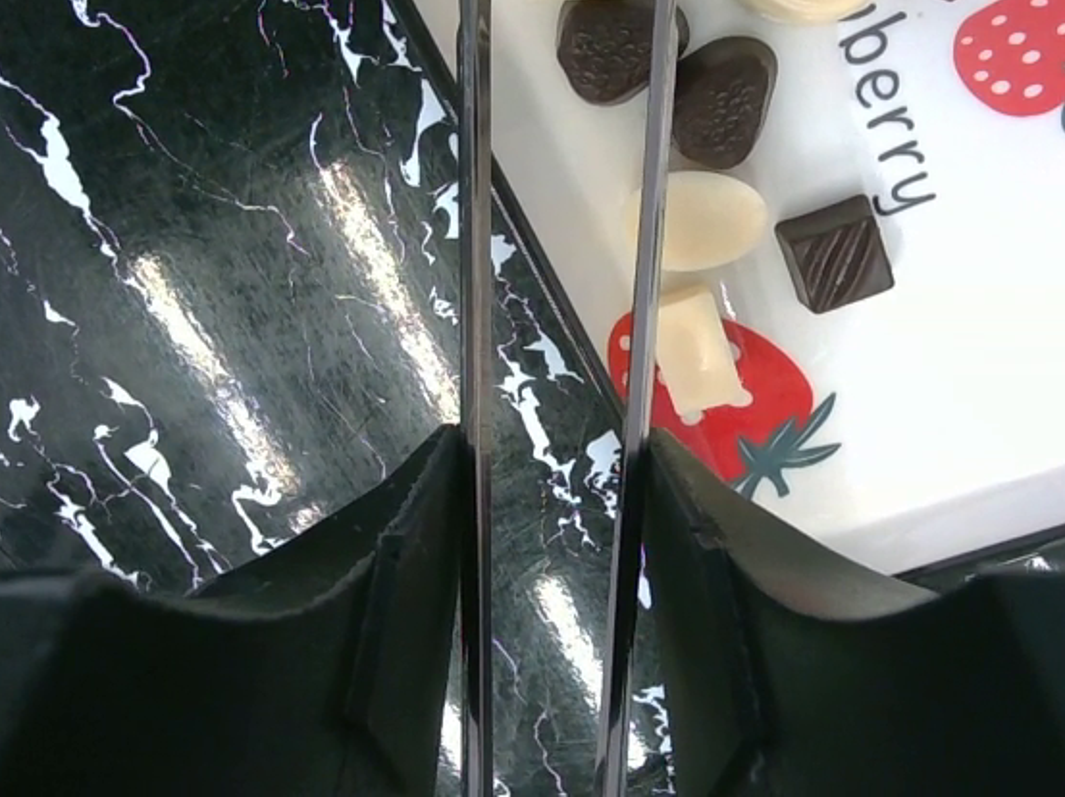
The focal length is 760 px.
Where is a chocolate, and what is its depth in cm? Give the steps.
Position in the image: (832, 249)
Opposite edges: (819, 210), (852, 303)
Apparent size = √((852 - 819)² + (303 - 210)²) = 99 px
True size ≈ 2.7 cm
Distance = focal length · true size / apparent size = 760 · 2.7 / 99 = 20.7 cm
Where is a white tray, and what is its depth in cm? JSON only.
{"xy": [973, 420], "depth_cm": 23.8}
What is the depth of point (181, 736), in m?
0.043
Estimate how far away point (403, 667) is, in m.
0.085
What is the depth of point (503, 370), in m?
0.249
